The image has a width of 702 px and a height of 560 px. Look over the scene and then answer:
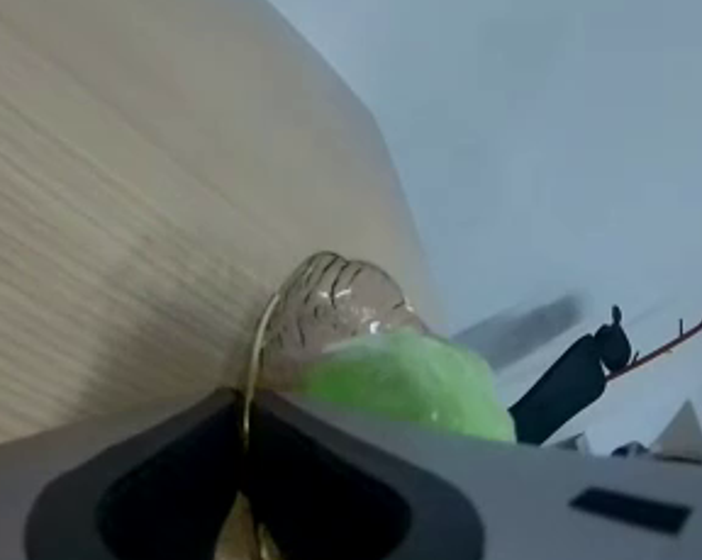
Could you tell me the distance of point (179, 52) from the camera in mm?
233

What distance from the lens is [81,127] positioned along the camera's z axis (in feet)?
0.425

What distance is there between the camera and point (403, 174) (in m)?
1.018

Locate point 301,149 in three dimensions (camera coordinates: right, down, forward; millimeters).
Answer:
(-45, -128, 346)

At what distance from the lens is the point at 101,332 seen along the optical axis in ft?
0.363

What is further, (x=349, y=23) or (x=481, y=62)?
(x=481, y=62)

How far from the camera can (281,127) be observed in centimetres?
33.1

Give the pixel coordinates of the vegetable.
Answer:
(408,381)

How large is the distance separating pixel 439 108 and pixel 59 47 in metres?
0.888

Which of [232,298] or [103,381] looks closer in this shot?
[103,381]

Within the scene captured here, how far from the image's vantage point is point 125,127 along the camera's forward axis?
155mm

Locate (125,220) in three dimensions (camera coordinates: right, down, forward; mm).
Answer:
(-96, -24, 137)

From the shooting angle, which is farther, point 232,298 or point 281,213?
point 281,213

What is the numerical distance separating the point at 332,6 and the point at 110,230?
2.498 feet

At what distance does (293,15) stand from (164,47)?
57.4 centimetres

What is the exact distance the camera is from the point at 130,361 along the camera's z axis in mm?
118

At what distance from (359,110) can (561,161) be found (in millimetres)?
692

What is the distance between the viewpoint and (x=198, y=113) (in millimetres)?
221
